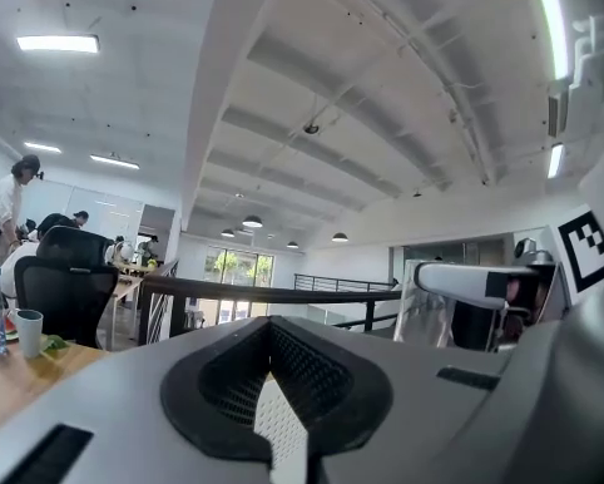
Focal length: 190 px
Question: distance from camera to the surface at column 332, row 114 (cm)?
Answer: 274.6 centimetres

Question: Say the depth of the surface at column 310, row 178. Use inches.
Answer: 201.0 inches

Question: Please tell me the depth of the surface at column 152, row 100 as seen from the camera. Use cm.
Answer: 214.7 centimetres

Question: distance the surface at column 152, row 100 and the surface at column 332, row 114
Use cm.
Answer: 318.1 centimetres

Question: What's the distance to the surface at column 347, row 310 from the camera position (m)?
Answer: 6.689 metres

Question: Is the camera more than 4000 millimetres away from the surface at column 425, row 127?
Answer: nope

